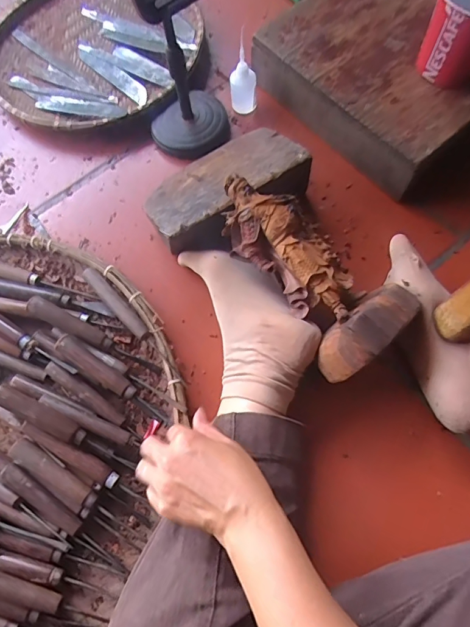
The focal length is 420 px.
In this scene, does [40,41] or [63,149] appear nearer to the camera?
[63,149]

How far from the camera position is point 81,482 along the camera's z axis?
0.43 m

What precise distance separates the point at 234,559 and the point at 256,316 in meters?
0.23

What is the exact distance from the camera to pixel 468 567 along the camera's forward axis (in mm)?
338

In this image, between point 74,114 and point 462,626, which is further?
point 74,114

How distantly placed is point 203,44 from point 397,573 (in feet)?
2.40

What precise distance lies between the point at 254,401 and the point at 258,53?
486 mm

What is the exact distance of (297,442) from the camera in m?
0.43

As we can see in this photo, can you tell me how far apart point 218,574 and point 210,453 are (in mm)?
99

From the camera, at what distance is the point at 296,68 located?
0.56 m

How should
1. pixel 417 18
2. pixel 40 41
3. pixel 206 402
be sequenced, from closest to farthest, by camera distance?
pixel 206 402 → pixel 417 18 → pixel 40 41

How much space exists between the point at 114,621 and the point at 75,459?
15.1cm

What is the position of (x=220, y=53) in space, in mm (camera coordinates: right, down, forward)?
(-24, -413, 670)

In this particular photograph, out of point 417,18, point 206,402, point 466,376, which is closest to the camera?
point 466,376

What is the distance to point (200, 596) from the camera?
0.33 m

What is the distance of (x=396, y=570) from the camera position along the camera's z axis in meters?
0.37

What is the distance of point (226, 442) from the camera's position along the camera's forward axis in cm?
36.8

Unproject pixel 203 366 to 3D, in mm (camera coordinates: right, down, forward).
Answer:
(-38, 63, 502)

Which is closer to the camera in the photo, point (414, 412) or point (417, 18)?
point (414, 412)

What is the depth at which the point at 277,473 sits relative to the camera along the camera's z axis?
40.3cm

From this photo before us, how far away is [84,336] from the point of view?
0.49m

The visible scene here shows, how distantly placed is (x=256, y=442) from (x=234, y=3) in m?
0.73

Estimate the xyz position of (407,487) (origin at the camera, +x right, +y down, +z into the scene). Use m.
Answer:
(0.183, 0.185, 0.446)
